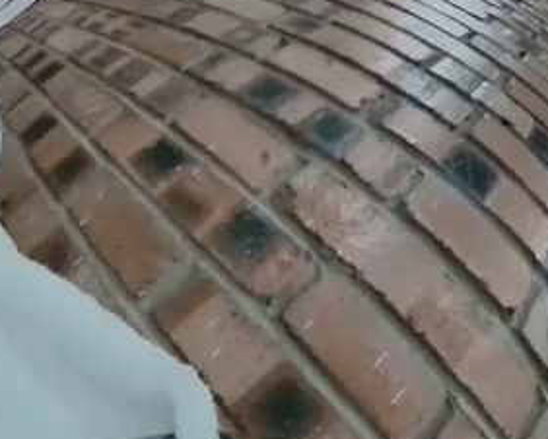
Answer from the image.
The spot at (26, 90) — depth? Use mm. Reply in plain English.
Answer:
From where the picture was taken, the spot at (26, 90) is about 311 mm away.
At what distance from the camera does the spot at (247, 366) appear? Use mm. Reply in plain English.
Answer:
The range from the camera to the spot at (247, 366) is 160 mm.
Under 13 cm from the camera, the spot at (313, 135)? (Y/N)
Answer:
N
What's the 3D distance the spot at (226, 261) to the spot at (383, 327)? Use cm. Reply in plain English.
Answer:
The Euclidean distance from the spot at (226, 261) to the spot at (383, 327) measures 11.0 cm.
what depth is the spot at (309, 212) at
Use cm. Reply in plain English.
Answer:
The camera is separated from the spot at (309, 212) by 21.4 cm.
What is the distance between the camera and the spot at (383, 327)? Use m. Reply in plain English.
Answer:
The spot at (383, 327) is at a depth of 0.176 m.
